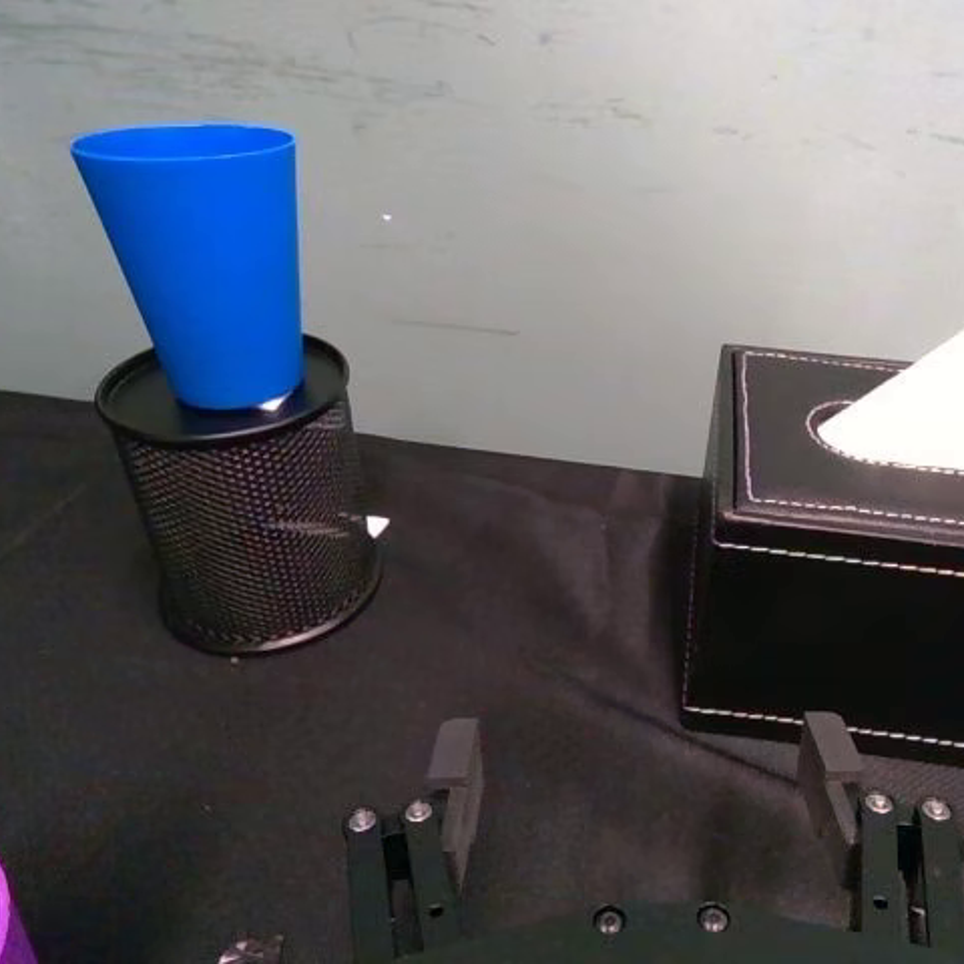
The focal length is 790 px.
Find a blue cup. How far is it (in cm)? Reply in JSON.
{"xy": [197, 209], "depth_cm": 22.4}
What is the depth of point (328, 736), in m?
0.272
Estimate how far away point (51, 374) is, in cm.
81.1
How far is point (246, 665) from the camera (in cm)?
29.8
